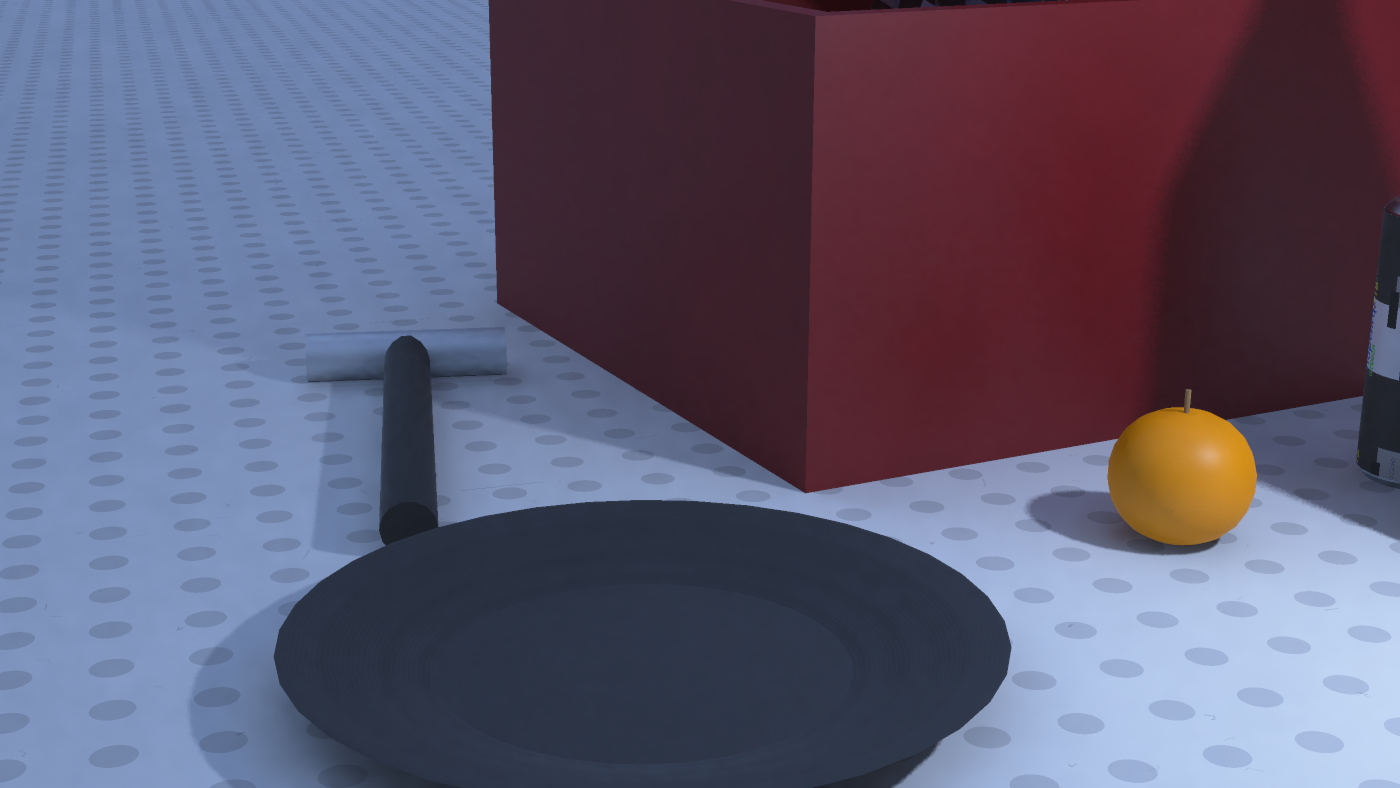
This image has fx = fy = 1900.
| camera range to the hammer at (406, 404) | 932 millimeters |
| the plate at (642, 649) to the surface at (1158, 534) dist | 242 millimeters |
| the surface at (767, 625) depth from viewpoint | 732 millimeters |
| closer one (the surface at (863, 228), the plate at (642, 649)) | the plate at (642, 649) |
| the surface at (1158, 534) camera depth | 811 millimeters |
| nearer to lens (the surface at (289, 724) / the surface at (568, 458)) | the surface at (289, 724) |
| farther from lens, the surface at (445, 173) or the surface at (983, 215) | the surface at (445, 173) |
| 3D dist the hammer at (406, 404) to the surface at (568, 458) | 84 millimeters |
